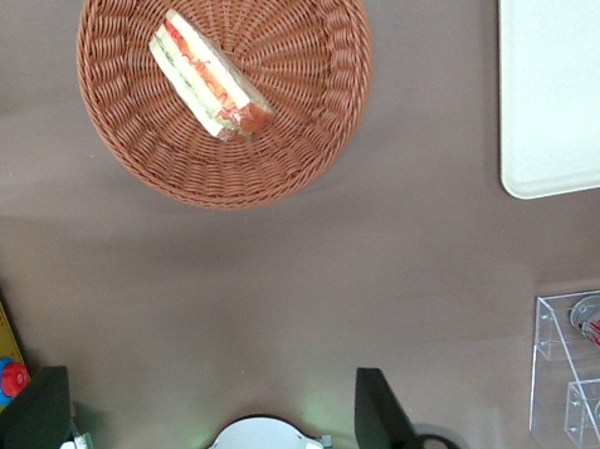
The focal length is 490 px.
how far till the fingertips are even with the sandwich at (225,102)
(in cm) approximately 28.7 cm
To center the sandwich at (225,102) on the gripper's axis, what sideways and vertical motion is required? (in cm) left 1.0 cm; up 10.9 cm
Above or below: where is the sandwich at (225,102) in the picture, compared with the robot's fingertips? above
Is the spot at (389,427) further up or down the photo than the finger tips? down
